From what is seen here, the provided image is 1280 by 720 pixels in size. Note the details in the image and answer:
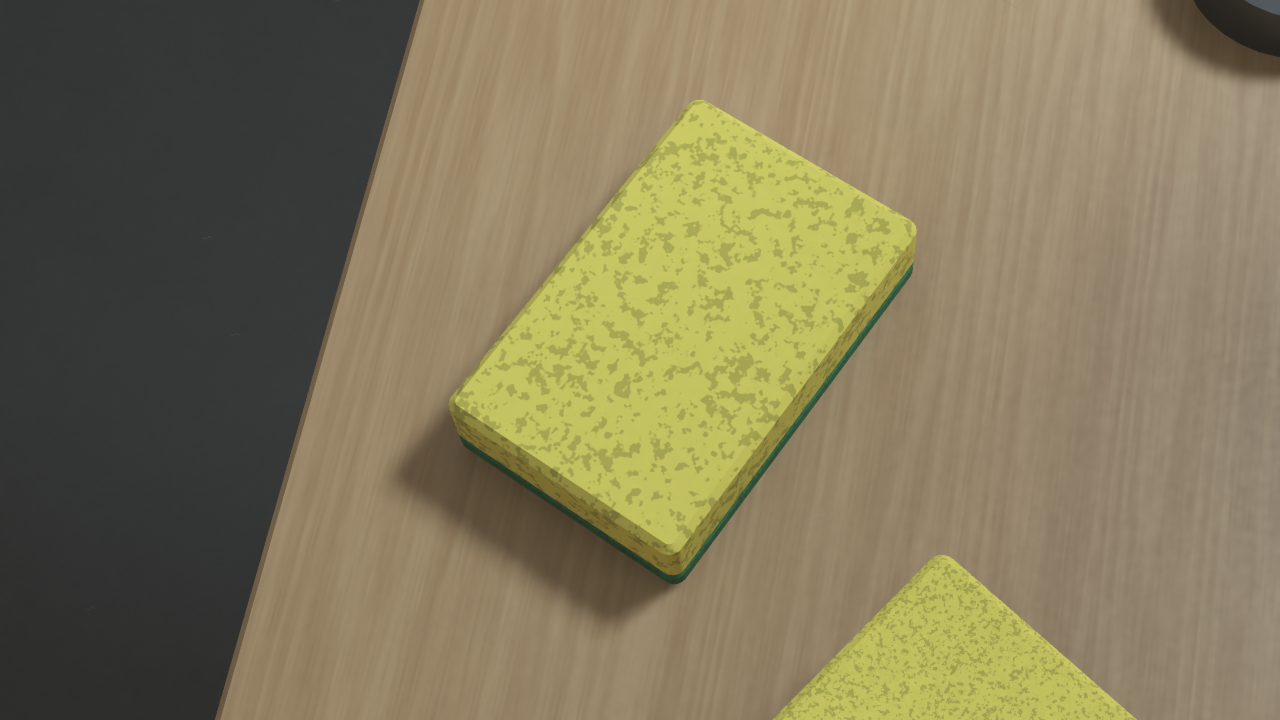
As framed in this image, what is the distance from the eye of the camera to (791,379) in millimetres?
531

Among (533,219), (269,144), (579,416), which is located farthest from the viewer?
(269,144)

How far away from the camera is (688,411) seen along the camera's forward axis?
1.737 feet

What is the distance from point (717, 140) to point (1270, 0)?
0.155 meters

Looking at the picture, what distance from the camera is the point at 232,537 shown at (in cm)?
148.0

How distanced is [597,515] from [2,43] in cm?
127.3

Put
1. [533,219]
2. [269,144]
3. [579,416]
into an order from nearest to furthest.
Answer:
1. [579,416]
2. [533,219]
3. [269,144]

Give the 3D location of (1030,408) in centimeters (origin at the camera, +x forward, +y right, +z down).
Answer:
(55.0, 10.1, 1.2)

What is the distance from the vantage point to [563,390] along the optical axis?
1.753ft

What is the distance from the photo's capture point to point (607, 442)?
20.77 inches

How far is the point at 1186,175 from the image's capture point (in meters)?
0.575

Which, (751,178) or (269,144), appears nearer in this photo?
(751,178)

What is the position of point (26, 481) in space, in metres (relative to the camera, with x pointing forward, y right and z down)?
(1.509, -0.433, 0.086)

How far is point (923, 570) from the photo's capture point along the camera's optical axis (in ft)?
1.617

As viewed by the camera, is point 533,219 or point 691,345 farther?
point 533,219

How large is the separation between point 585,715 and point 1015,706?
10.9cm

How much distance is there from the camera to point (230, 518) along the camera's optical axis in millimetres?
1486

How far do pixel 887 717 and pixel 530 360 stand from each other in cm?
13.0

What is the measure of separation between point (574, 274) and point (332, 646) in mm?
112

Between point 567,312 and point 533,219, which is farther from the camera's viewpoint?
point 533,219

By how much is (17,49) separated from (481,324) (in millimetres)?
1201

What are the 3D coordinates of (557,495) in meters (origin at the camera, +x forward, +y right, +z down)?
(0.536, -0.021, 0.034)

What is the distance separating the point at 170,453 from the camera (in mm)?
1510
